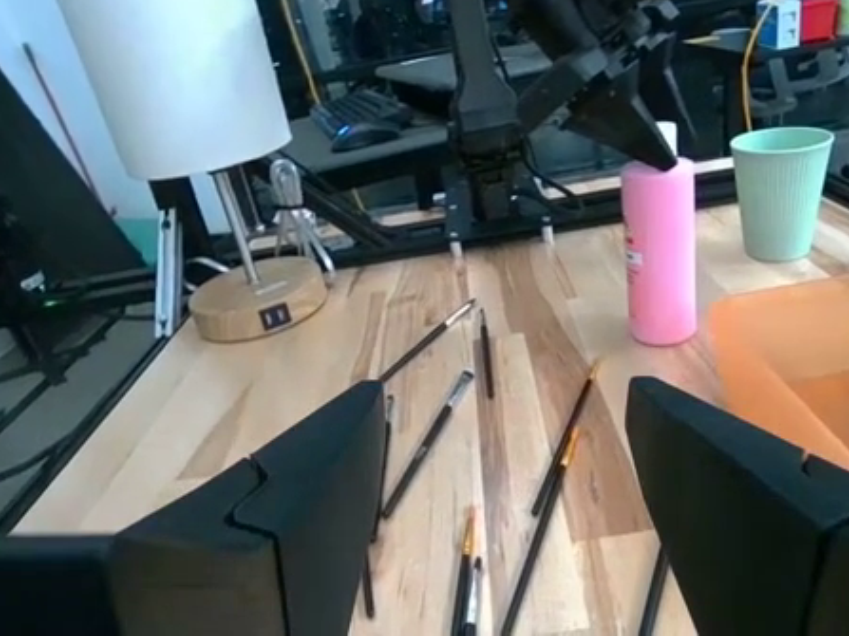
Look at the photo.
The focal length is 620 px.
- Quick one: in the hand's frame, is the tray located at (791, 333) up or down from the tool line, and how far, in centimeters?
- down: 10.3 centimeters
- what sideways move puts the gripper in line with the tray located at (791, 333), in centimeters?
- right: 19.9 centimeters
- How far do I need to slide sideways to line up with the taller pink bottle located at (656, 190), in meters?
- right: 0.121 meters
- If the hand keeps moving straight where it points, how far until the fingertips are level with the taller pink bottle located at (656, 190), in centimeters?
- around 31.4 centimeters
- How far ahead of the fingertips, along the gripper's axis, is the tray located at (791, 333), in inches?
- around 10.2 inches
